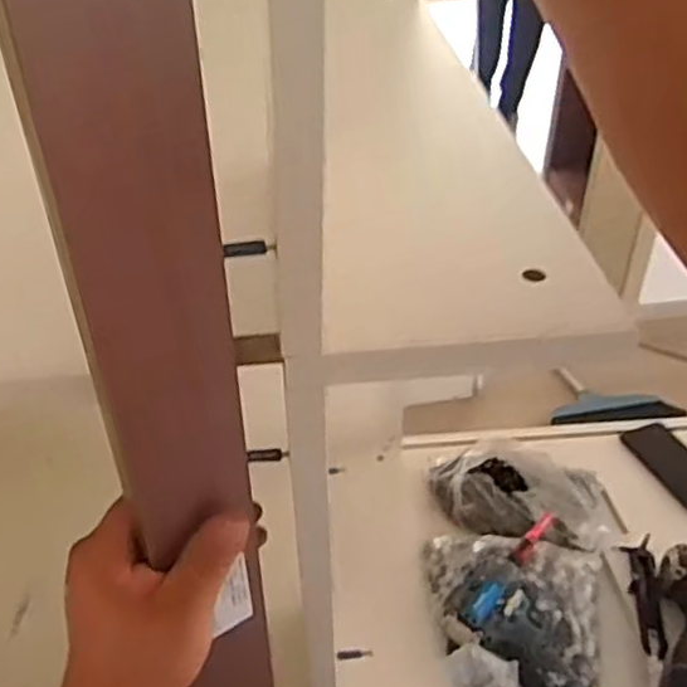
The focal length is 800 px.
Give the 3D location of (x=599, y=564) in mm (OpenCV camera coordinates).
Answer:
(321, 283, 1025)

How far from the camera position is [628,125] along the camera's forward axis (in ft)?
0.87

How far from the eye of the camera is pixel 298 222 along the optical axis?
0.31 metres

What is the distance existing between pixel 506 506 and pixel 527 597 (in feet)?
0.49

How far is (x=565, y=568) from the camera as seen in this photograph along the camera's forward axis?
0.99m

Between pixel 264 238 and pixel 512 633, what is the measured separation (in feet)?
2.33

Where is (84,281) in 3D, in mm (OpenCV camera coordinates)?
(-95, -22, 286)

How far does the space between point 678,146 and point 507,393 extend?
223.3cm

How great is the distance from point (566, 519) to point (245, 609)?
674 millimetres

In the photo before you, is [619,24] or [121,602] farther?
[121,602]

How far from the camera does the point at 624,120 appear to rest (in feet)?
0.88

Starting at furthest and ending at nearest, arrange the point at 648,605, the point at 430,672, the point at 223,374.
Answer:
the point at 648,605, the point at 430,672, the point at 223,374

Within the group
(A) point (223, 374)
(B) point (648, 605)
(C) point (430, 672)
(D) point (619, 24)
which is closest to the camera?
(D) point (619, 24)

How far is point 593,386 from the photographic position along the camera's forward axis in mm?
2317

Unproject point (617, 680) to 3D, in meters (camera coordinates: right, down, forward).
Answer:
(0.307, 0.384, 0.912)

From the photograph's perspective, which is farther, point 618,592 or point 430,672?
point 618,592

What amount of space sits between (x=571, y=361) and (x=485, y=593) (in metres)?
1.54

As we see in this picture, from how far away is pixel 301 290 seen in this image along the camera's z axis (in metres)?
0.33

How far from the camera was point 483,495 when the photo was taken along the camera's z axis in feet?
3.52

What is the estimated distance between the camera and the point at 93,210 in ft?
0.89

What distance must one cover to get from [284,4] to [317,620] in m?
0.35

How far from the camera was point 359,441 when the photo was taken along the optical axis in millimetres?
1145
